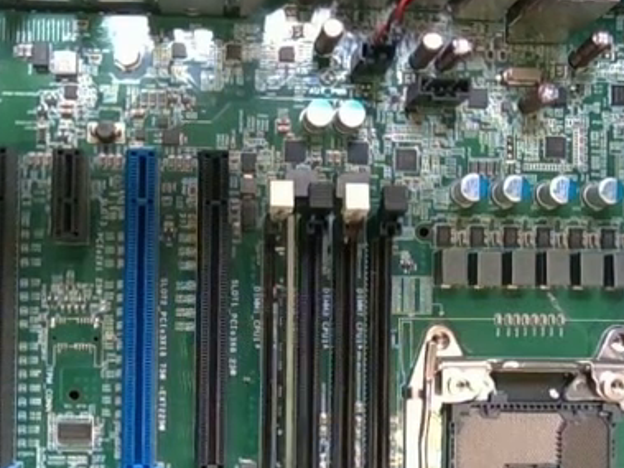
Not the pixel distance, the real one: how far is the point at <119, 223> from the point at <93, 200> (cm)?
1.0 centimeters
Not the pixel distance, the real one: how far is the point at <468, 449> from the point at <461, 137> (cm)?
9.4 centimeters
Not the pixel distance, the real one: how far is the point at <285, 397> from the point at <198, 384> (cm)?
2.6 centimeters
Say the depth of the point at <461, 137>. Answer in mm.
207 millimeters
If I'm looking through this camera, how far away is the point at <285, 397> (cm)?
18.7 centimeters
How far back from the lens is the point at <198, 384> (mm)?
182 millimeters
